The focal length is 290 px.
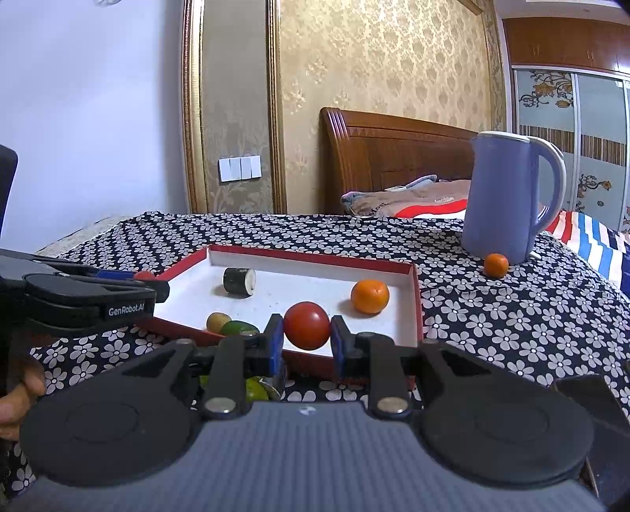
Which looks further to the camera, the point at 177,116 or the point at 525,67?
the point at 525,67

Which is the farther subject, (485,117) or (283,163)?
(485,117)

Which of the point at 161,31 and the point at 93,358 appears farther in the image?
the point at 161,31

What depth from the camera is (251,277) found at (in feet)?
1.261

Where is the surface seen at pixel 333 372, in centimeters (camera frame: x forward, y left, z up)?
(23.1, -2.3, -10.3)

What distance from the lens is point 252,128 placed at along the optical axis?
43.96 inches

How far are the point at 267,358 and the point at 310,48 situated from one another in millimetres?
1468

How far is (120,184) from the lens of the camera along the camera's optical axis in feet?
3.170

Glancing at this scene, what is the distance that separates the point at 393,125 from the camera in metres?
1.482

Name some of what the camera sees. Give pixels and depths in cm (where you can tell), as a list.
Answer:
- green fruit [238,327]
- yellow-brown fruit [219,321]: 28.9 cm

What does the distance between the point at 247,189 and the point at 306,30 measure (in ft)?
2.752

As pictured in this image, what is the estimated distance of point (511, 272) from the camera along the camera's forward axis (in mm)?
404

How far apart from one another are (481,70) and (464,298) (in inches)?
106.52

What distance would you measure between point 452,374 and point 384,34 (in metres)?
1.875

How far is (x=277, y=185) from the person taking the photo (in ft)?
4.063

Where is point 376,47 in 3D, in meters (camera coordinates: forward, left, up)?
(1.347, -0.400, 1.151)

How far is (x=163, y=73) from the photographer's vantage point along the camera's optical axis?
92.2 cm

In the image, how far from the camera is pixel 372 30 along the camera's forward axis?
1301mm
